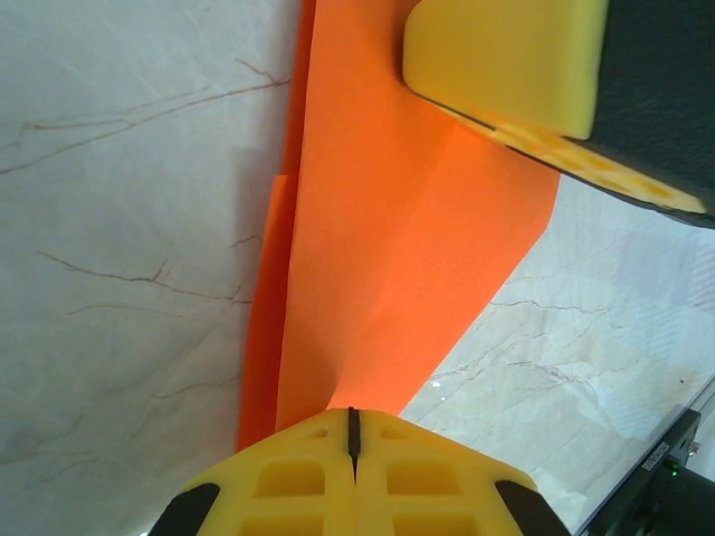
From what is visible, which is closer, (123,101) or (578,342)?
(123,101)

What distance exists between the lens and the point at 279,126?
0.079m

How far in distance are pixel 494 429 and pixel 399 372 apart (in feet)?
0.234

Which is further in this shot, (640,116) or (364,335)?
(364,335)

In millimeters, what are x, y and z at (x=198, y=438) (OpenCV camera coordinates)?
(-30, 33, 86)

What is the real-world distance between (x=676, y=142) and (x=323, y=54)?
2.32 inches

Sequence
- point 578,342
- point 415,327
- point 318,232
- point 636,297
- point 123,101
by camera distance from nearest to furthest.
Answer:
point 123,101 < point 318,232 < point 415,327 < point 578,342 < point 636,297

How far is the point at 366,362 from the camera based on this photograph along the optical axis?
10.8cm

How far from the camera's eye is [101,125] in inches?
2.44

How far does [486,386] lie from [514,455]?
0.176 ft

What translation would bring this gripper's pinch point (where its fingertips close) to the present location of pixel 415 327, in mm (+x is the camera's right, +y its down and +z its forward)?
(16, -20, 25)

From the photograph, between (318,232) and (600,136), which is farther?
(318,232)

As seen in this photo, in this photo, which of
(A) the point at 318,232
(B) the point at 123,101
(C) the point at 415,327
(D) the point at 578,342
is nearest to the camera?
(B) the point at 123,101

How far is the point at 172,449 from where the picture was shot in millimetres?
83

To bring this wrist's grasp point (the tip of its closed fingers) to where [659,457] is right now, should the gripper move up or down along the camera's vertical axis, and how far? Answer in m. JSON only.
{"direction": "down", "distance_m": 0.117}

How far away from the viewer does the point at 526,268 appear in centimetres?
14.9

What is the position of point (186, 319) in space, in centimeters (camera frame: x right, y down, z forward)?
(-2.9, 0.9, 7.8)

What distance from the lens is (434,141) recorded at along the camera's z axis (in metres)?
0.103

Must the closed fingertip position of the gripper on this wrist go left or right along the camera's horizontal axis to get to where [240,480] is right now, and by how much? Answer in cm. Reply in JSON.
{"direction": "left", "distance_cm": 1.7}

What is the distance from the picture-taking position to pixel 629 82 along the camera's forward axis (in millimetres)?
63

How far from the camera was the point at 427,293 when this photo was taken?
11.6 cm

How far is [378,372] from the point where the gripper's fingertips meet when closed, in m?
0.022

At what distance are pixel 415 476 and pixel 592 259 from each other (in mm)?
146

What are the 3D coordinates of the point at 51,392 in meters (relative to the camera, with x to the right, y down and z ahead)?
(-0.046, 0.019, 0.067)

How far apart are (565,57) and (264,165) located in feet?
0.169

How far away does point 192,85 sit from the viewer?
6.8 centimetres

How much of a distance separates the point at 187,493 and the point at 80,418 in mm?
24
